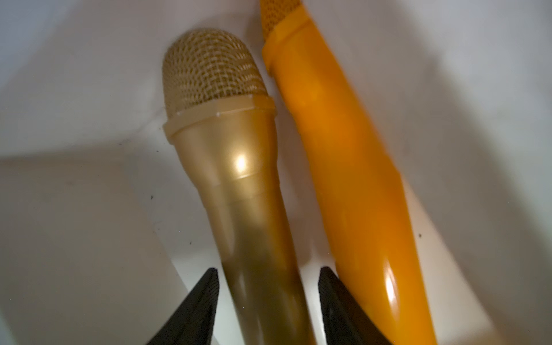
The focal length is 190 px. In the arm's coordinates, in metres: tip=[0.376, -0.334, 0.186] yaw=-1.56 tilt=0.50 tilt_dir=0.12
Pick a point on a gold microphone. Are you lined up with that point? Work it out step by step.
Gold microphone: pixel (219, 127)
Spot straight below the gripper: (270, 277)
Gap right in the picture: about -0.016 m
Gap up in the picture: about 0.063 m
Picture right, in the arm's axes = (cos(yaw), sin(yaw)) = (cos(-1.56), sin(-1.56)) = (0.011, -1.000)
Picture up, in the arm's axes = (-sin(yaw), cos(yaw)) = (1.000, 0.011)
Move = gap right * picture right + gap up * picture up = -0.016 * (0.011, -1.000) + 0.063 * (1.000, 0.011) = (0.063, 0.017) m
Goal = tip + move = (0.376, -0.334) + (0.063, 0.017) = (0.439, -0.317) m
Length of the move = sqrt(0.063^2 + 0.017^2) = 0.065 m
Lined up (within 0.02 m)? 0.065 >= 0.02, so no
